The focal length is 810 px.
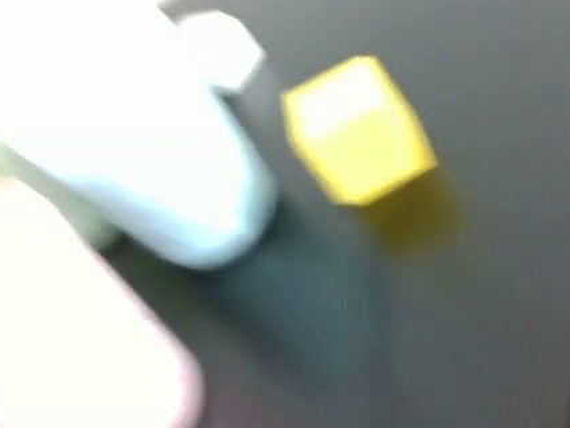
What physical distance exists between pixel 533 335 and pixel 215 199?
14.0 centimetres

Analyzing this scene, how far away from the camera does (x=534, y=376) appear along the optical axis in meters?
0.203

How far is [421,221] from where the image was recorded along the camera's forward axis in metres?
0.260

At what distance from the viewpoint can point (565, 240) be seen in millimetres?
224

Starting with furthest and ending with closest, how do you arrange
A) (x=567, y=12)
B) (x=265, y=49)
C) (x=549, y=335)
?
(x=265, y=49) > (x=567, y=12) > (x=549, y=335)

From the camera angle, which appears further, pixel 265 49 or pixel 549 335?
pixel 265 49

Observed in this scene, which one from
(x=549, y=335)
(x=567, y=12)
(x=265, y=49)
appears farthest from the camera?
(x=265, y=49)

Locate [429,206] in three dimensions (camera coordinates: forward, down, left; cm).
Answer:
(26.2, -0.2, -4.7)

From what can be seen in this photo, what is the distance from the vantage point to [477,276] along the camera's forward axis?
0.765ft

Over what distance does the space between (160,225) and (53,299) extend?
0.072m

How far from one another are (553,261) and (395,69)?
12.9 cm

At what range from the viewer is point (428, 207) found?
262mm

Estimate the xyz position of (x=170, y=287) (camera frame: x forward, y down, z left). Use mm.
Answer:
(323, 29, 46)

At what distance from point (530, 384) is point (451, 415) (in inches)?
0.86

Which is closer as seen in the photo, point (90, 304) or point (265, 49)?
point (90, 304)

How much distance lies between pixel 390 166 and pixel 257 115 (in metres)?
0.109

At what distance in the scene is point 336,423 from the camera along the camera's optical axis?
9.08 inches

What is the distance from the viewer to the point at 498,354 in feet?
0.699

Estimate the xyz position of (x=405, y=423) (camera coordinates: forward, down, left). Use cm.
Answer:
(21.7, 5.6, -3.2)

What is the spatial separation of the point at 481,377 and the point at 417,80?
0.137 metres

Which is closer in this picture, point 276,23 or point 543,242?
point 543,242

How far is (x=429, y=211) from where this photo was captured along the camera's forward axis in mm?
261

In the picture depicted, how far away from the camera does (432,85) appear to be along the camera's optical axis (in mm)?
304
